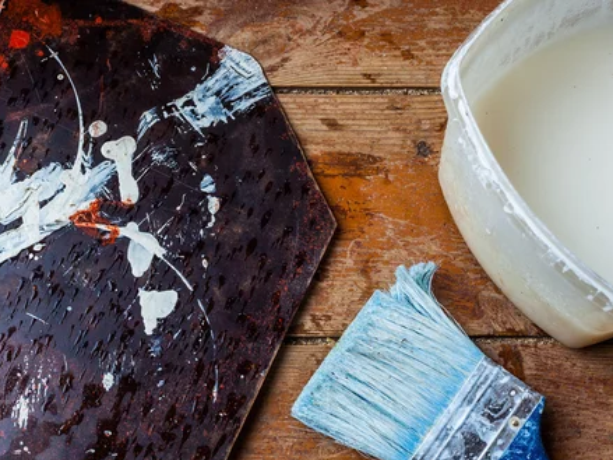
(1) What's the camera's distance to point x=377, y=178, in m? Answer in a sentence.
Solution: The camera is separated from point x=377, y=178 by 0.718 metres.
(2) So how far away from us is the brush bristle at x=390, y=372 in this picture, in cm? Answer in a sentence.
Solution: Measured from the camera, the brush bristle at x=390, y=372 is 67.0 centimetres away.
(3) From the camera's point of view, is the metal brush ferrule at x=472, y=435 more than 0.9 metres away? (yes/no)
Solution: No
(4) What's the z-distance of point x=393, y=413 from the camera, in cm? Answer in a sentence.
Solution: The depth of point x=393, y=413 is 66.6 centimetres.
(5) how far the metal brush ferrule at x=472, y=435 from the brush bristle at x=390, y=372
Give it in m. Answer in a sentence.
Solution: The distance separating the metal brush ferrule at x=472, y=435 and the brush bristle at x=390, y=372 is roughly 0.054 metres.
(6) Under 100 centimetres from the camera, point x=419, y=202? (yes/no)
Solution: Yes
